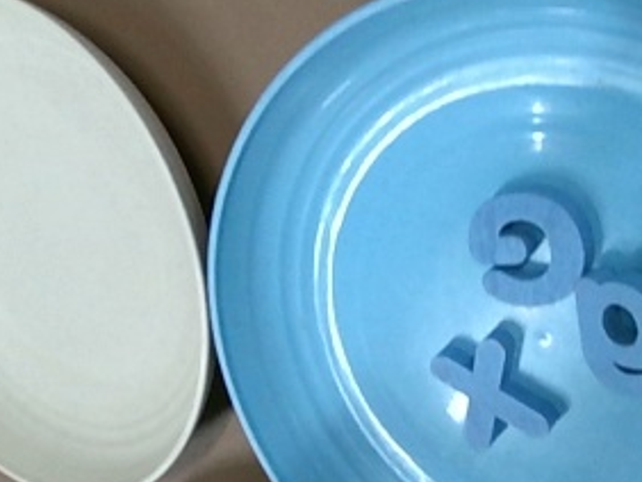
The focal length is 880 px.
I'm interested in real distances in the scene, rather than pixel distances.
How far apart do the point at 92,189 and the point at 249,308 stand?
85mm

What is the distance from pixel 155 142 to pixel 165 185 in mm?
31

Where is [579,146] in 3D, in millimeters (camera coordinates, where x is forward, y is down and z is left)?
(215, -23, -64)

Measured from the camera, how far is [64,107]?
313mm

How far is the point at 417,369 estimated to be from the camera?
26.3 centimetres

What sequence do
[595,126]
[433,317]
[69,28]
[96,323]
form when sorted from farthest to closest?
[96,323]
[69,28]
[433,317]
[595,126]

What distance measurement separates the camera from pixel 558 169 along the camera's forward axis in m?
0.220

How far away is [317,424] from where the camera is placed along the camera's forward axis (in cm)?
28.0

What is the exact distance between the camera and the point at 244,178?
252mm

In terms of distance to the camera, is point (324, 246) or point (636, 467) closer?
point (636, 467)

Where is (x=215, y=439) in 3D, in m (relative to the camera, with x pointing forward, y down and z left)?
(0.328, 0.074, 0.039)

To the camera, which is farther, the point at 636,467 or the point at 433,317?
the point at 433,317

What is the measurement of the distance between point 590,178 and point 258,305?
109 mm

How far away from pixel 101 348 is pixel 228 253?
10.5 cm

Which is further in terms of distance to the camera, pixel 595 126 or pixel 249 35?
pixel 249 35

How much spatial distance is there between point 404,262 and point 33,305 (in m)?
0.176

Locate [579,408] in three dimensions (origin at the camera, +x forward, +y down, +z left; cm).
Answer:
(23.7, 4.6, -7.1)

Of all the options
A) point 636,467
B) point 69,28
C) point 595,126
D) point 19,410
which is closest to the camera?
point 595,126

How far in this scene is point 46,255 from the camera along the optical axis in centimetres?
34.5

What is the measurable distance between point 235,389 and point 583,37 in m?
0.146

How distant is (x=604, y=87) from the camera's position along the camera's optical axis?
0.676ft

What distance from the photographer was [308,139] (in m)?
0.248

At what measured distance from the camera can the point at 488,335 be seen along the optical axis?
0.246 meters
